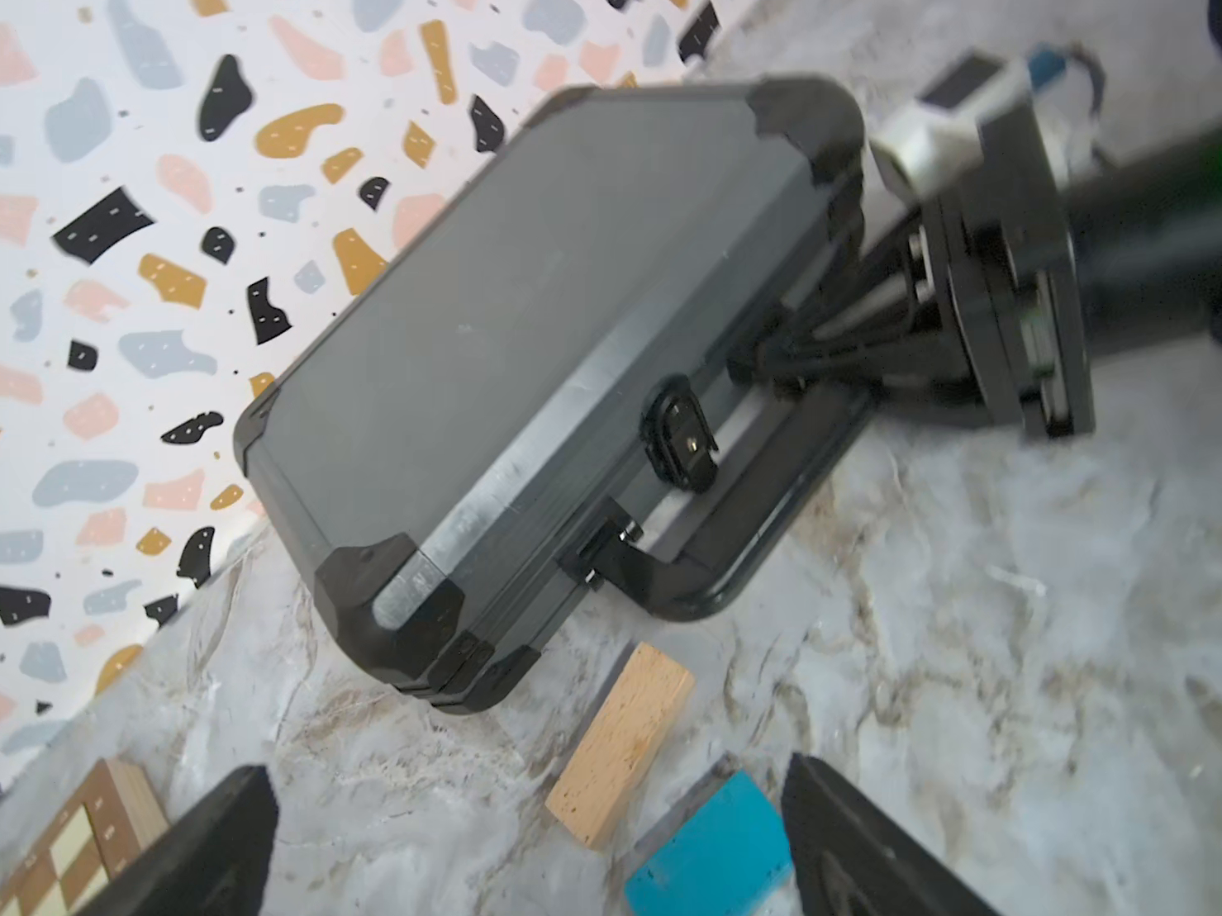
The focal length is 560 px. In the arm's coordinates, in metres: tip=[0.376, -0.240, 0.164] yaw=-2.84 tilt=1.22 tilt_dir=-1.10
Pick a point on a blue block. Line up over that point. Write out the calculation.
Blue block: at (700, 886)
Spot straight below the gripper: (701, 887)
Error right in the image ≈ 0.000 m
Error up in the image ≈ 0.000 m
Image right, in the arm's axes = (cos(yaw), sin(yaw)) = (cos(-2.84), sin(-2.84)) = (-0.955, -0.297)
Image up, in the arm's axes = (-sin(yaw), cos(yaw)) = (0.297, -0.955)
Move = error right × image right + error up × image up = 0.000 × (-0.955, -0.297) + 0.000 × (0.297, -0.955) = (0.000, 0.000) m
Goal = tip + move = (0.376, -0.240) + (0.000, 0.000) = (0.376, -0.240) m
Distance to move = √(0.000² + 0.000²) = 0.000 m
Lined up before moving (within 0.02 m)? 0.000 < 0.02, so yes
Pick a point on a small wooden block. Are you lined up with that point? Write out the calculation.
Small wooden block: at (645, 700)
Spot straight below the gripper: (701, 887)
Error right in the image ≈ -0.010 m
Error up in the image ≈ 0.060 m
Image right, in the arm's axes = (cos(yaw), sin(yaw)) = (cos(-2.84), sin(-2.84)) = (-0.955, -0.297)
Image up, in the arm's axes = (-sin(yaw), cos(yaw)) = (0.297, -0.955)
Move = error right × image right + error up × image up = -0.010 × (-0.955, -0.297) + 0.060 × (0.297, -0.955) = (0.027, -0.054) m
Goal = tip + move = (0.376, -0.240) + (0.027, -0.054) = (0.403, -0.294) m
Distance to move = √(0.027² + (-0.054)²) = 0.060 m
Lined up (within 0.02 m)? 0.060 ≥ 0.02, so no
